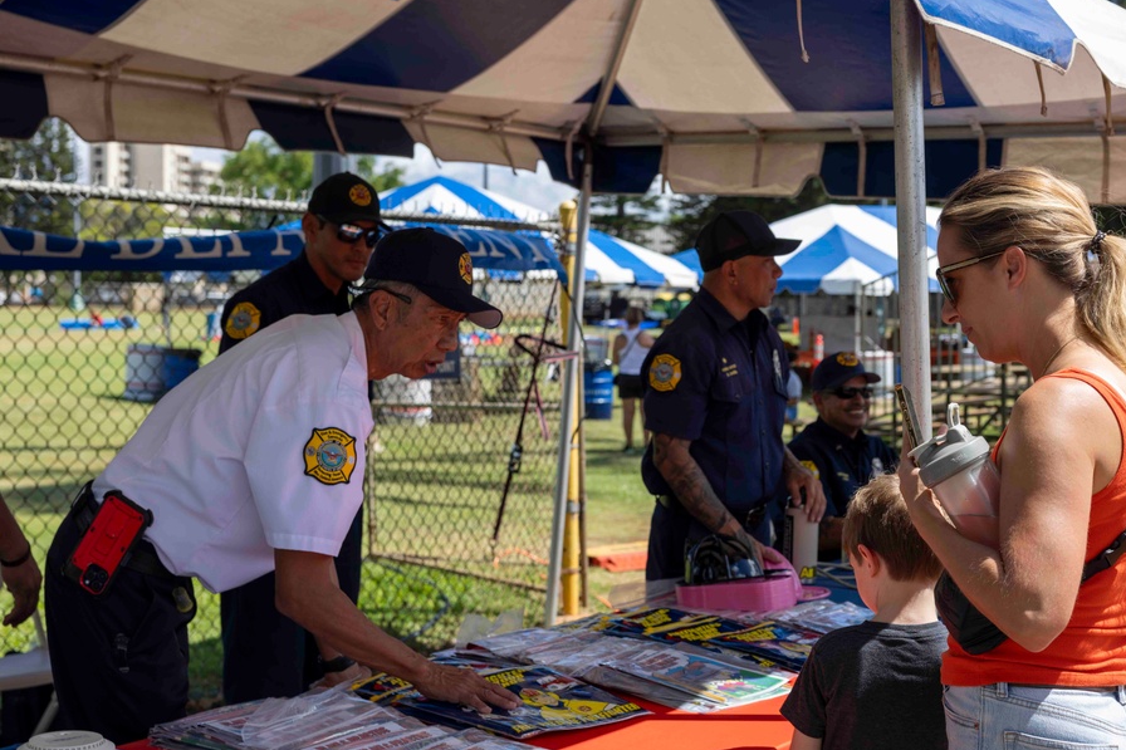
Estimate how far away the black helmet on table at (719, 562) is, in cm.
326.4
